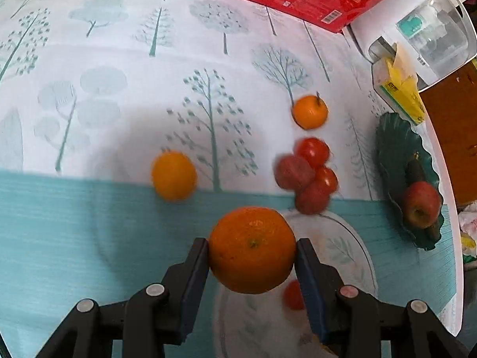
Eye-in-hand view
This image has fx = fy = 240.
> What's the grasp width for the small orange seen at (253, 241) in m? A rough figure will do. Leave out the unit.
0.04
> Please compute the straight-line distance between the white appliance seen at (423, 17) and the green plate seen at (397, 141). Report lengths in m. A rough figure will do. Leave out the unit.
0.36
> Need depth of the small orange seen at (253, 241) from the camera. Report lengths in m. A rough figure will do. Leave out the unit.
0.10
